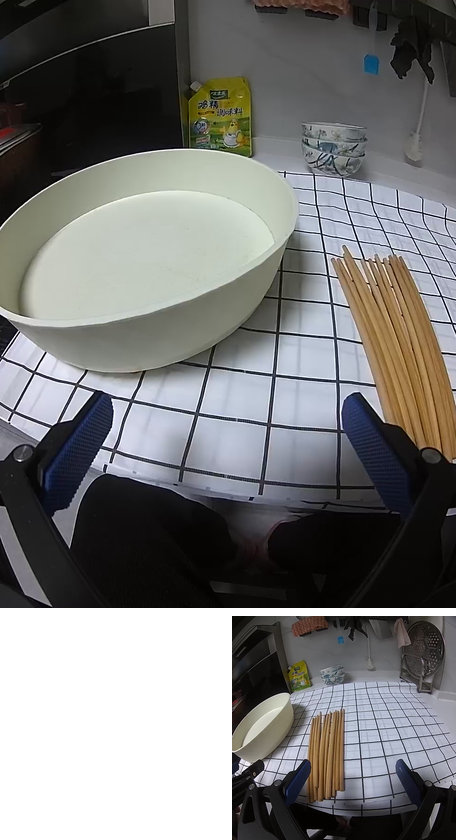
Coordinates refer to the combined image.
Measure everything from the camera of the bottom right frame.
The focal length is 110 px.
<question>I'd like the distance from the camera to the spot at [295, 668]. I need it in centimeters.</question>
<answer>51.6 cm</answer>
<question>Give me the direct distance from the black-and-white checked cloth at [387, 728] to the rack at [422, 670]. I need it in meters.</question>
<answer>0.322 m</answer>
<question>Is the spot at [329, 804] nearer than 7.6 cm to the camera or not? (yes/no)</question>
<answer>no</answer>
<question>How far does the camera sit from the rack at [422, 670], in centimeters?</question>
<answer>29.6 cm</answer>
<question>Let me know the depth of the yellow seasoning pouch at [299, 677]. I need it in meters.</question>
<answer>0.542 m</answer>
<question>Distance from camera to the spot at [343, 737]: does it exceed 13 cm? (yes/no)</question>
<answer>yes</answer>
